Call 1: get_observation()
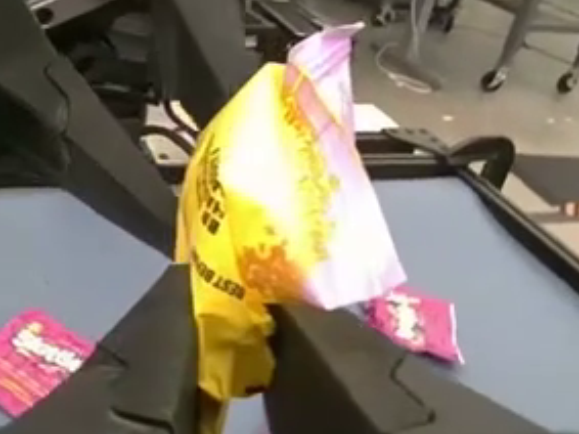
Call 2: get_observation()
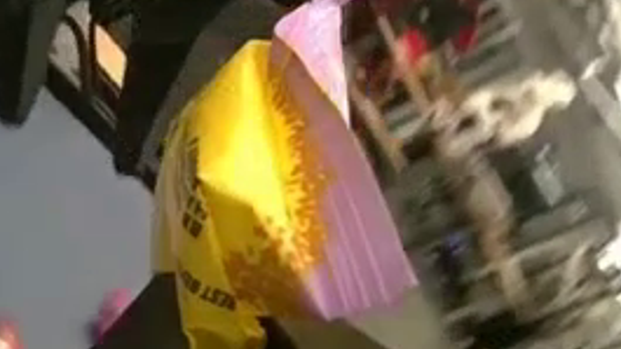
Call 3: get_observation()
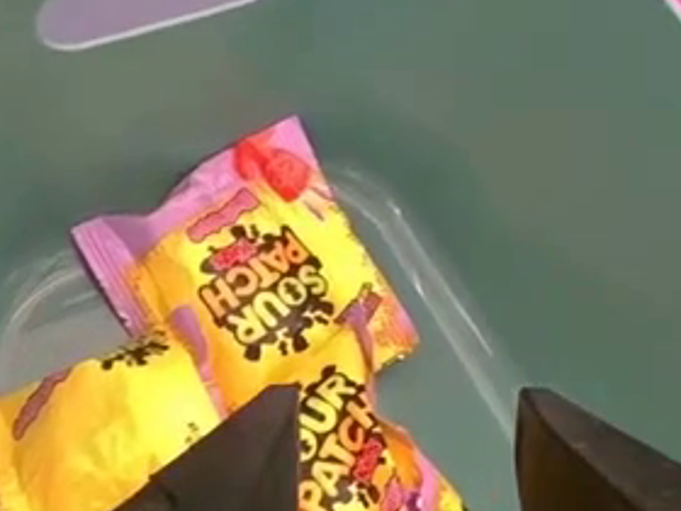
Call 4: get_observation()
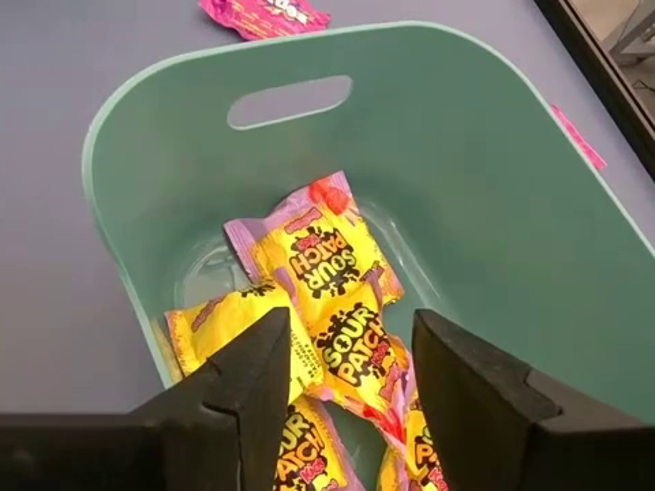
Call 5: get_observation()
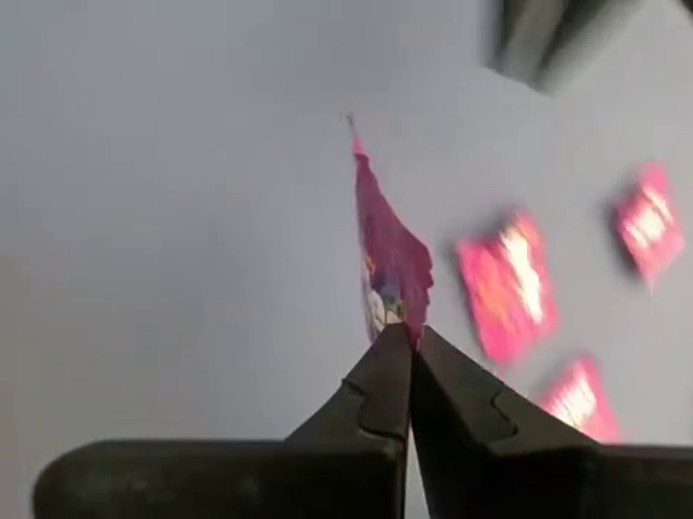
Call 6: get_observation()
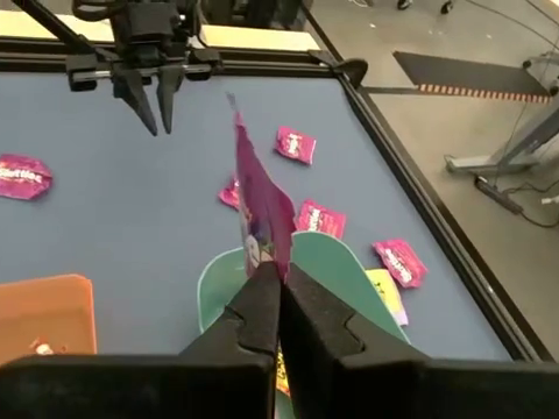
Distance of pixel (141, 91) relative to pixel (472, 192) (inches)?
86.9 inches
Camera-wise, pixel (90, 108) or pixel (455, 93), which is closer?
pixel (90, 108)
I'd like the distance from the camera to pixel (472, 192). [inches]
88.4 inches
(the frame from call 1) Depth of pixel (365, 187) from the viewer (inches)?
4.0 inches
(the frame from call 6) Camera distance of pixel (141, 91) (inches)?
17.1 inches
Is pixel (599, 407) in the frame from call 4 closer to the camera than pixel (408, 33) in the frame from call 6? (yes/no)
yes
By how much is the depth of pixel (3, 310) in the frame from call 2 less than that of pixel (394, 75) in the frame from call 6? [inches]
92.3 inches
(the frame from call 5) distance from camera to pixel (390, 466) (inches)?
1.4 inches
